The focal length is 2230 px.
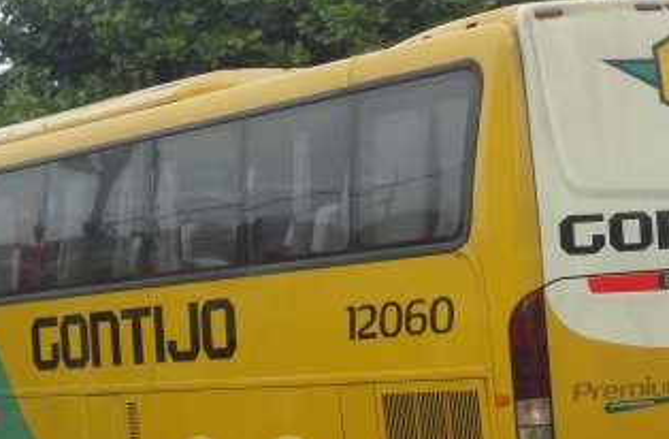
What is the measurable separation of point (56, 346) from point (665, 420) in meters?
5.56

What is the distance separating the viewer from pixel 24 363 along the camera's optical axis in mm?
16312

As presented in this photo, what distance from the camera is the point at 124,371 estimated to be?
1509cm

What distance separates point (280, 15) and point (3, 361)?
12078mm

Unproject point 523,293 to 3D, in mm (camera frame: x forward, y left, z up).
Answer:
(11503, -973, -379)

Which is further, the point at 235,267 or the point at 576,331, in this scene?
the point at 235,267

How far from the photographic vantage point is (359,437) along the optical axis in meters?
12.7

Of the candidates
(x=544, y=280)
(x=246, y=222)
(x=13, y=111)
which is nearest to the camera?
(x=544, y=280)

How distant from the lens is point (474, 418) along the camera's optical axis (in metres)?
11.8

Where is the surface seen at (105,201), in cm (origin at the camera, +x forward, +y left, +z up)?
(1525, 157, 12)

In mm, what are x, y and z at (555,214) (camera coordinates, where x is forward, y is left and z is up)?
(11612, -1148, 28)

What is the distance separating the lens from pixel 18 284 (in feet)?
53.4

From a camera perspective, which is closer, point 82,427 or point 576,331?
point 576,331

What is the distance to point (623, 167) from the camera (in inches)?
466

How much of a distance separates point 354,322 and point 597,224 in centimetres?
168

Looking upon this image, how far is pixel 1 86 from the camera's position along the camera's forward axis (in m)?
28.3

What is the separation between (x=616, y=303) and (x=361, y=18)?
645 inches

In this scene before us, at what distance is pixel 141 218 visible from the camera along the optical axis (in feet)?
48.6

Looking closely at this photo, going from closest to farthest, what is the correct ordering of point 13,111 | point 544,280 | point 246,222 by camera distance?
point 544,280, point 246,222, point 13,111

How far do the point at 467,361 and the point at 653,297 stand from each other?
1.04 metres

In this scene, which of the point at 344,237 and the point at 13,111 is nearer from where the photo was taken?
the point at 344,237

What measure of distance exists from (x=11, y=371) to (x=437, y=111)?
5.50 m

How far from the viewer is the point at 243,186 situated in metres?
13.7
